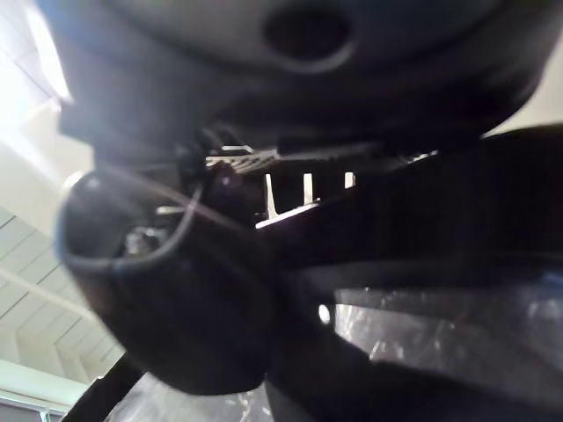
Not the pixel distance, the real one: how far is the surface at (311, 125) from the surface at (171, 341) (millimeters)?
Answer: 61 mm
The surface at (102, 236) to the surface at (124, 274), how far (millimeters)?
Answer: 10 mm
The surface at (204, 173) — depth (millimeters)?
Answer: 62 mm
